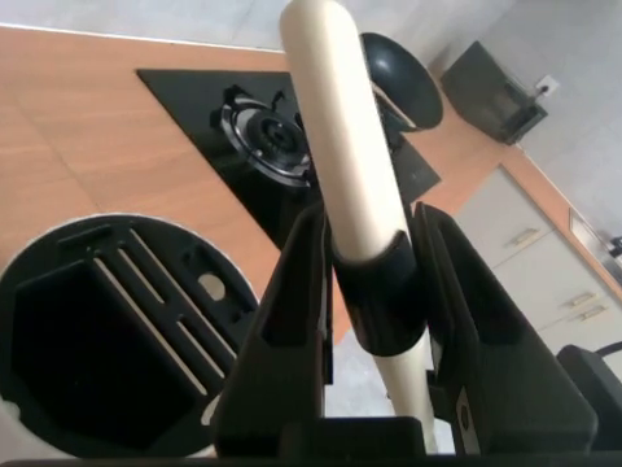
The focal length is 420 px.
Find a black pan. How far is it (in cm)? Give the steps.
Pixel: (401, 77)
Opposite edges: (392, 40), (417, 130)
Span in the image = sqrt((417 - 392)^2 + (130 - 40)^2) = 93 px
Physical span: about 19.9 cm
Distance = focal length * physical span / span in the image = 420 * 19.9 / 93 = 89.9 cm
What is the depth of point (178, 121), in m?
0.553
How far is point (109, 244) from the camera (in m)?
0.226
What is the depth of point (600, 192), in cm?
157.9
